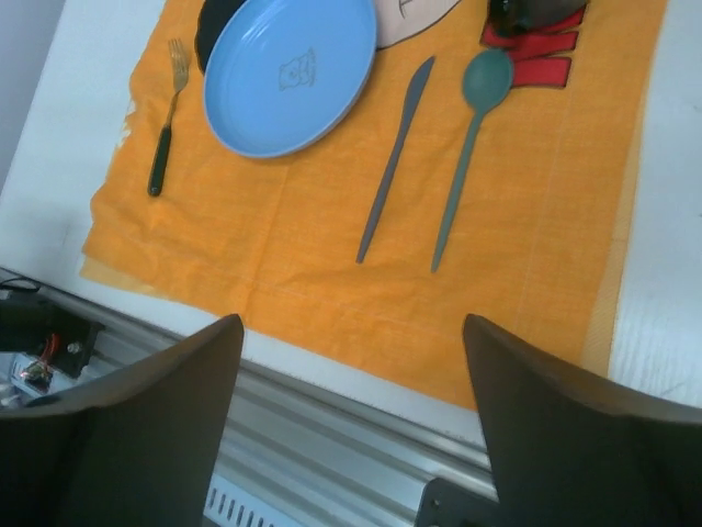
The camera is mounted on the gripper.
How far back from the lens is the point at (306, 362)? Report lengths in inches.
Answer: 14.6
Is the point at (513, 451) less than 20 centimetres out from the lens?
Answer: yep
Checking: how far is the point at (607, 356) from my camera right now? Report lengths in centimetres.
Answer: 27.6
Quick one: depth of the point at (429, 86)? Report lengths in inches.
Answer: 14.3
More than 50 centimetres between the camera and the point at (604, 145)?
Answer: nope
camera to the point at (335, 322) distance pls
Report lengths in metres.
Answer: 0.362
